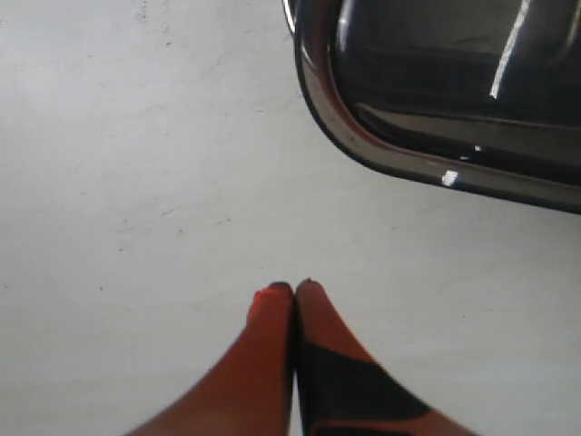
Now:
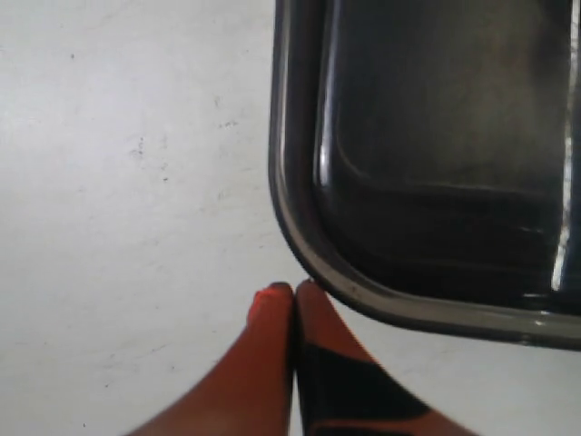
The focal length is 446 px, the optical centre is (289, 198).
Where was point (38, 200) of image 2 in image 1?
[50, 67]
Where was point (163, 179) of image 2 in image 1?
[167, 43]
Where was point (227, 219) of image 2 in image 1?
[228, 83]
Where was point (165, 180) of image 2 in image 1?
[168, 44]
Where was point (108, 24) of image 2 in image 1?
out of view
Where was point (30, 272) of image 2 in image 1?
[46, 140]
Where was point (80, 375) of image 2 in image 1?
[98, 240]
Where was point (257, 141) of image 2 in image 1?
[255, 1]
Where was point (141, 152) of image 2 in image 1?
[144, 16]
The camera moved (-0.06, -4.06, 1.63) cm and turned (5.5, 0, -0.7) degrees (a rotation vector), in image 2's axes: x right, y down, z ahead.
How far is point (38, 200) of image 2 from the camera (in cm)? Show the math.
In image 1: (50, 67)
Lens distortion: small
With the camera's turn undone = (50, 67) rotated by (-5.5, 0, 0.7) degrees = (57, 110)
Shift in y = 110 - 200 = -90 px
Pixels from centre = 110 - 198 = -88 px
Depth = (focal length * move down - pixels from centre * move ahead) / shift = (446 * (-4.06) - (-88) * 1.63) / (-90) = (-1810.76 - (-143.44)) / (-90) = -1667.32 / (-90) = 18.5 cm
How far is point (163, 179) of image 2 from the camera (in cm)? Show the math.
In image 1: (167, 43)
Lens distortion: small
With the camera's turn undone = (167, 43) rotated by (-5.5, 0, 0.7) degrees = (172, 88)
Shift in y = 88 - 179 = -91 px
Pixels from centre = 88 - 198 = -110 px
Depth = (focal length * move down - pixels from centre * move ahead) / shift = (446 * (-4.06) - (-110) * 1.63) / (-91) = (-1810.76 - (-179.3)) / (-91) = -1631.46 / (-91) = 17.9 cm
